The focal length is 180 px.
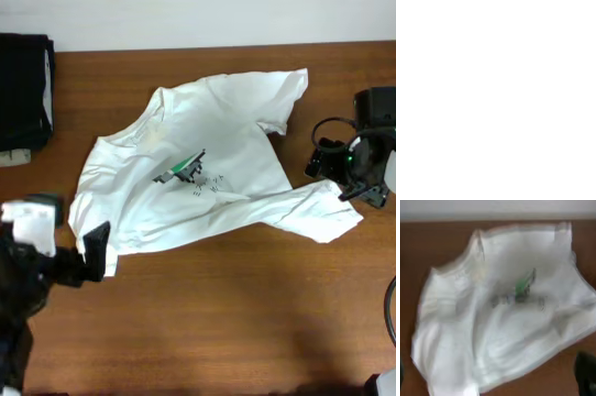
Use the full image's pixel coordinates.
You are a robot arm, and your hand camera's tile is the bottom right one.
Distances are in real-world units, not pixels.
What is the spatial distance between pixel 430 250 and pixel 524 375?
0.361m

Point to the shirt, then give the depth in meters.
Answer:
(516, 309), 0.382 meters

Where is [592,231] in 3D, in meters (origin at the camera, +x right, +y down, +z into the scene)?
(0.341, -0.241, 0.651)

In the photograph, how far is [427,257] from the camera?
1.394 feet

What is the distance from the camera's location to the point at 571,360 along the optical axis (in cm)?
34.1

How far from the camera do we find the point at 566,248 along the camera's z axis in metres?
0.537

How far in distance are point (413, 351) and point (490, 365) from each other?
132 millimetres

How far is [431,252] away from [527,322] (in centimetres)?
29.0

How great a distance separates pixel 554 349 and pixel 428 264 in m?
0.334

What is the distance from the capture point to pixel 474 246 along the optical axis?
44.8 cm

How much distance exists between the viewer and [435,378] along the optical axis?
275mm

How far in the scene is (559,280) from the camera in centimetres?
46.1

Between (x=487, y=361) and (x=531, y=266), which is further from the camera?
(x=531, y=266)

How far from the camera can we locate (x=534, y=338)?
0.350 metres

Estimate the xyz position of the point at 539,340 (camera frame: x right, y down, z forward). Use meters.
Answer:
(0.081, 0.084, 0.350)

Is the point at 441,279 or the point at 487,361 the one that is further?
the point at 441,279

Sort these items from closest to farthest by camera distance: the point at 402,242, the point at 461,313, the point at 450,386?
the point at 450,386 → the point at 461,313 → the point at 402,242

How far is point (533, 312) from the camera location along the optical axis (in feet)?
1.267
